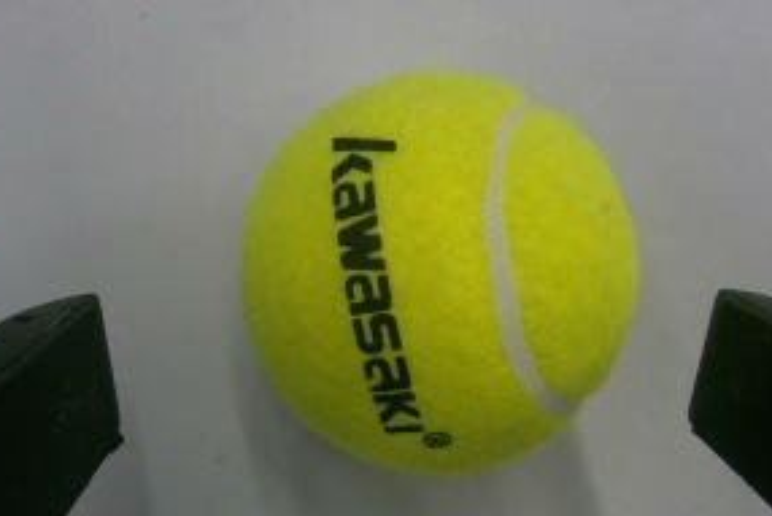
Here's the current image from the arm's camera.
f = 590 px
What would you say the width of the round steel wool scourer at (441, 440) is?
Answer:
can't see any round steel wool scourer
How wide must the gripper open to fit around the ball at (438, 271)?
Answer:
5.9 cm
